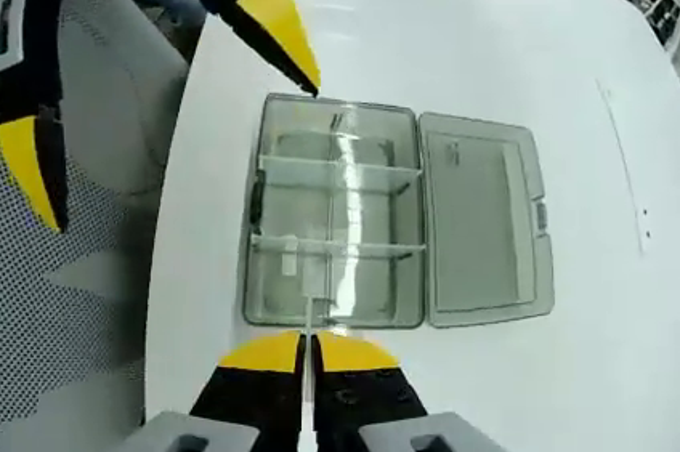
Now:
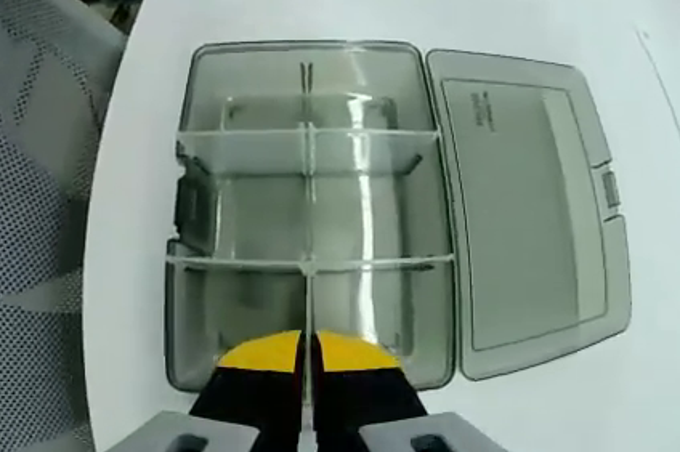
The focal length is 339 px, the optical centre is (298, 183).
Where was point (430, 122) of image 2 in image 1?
[416, 161]
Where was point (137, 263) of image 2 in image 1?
[202, 243]
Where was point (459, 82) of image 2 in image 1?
[439, 135]
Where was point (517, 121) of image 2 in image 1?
[477, 163]
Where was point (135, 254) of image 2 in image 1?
[201, 236]
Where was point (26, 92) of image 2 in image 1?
[112, 100]
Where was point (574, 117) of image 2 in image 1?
[522, 163]
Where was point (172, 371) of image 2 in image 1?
[246, 310]
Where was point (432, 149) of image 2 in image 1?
[416, 181]
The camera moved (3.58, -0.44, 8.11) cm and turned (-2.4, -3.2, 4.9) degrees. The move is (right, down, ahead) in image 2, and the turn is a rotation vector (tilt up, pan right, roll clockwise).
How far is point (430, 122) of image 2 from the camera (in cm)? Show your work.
In image 1: (416, 161)
Lens distortion: too large to triangulate
Depth ~ 15.1 cm
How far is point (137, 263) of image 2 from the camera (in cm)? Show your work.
In image 1: (202, 243)
Lens distortion: too large to triangulate
Depth ~ 17.2 cm
